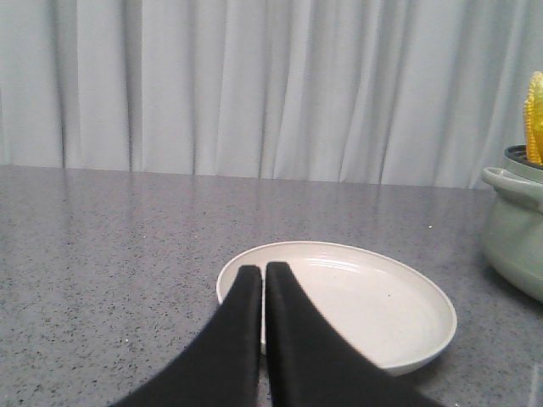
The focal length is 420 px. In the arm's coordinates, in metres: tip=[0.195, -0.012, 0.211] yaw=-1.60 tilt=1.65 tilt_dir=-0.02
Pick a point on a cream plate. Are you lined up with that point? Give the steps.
Cream plate: pixel (365, 297)
Going straight down, the gripper lands: below the image
Offset right in the image ≈ 0.106 m
Offset up in the image ≈ 0.233 m
Image right, in the arm's axes = (cos(yaw), sin(yaw)) = (cos(-1.60), sin(-1.60)) = (-0.029, -1.000)
Image up, in the arm's axes = (-sin(yaw), cos(yaw)) = (1.000, -0.029)
Move = offset right * image right + offset up * image up = 0.106 * (-0.029, -1.000) + 0.233 * (1.000, -0.029) = (0.230, -0.113) m
New position = tip + move = (0.195, -0.012) + (0.230, -0.113) = (0.425, -0.125) m
Distance to move = sqrt(0.230^2 + (-0.113)^2) = 0.256 m
Lined up (within 0.02 m)? 0.256 >= 0.02, so no
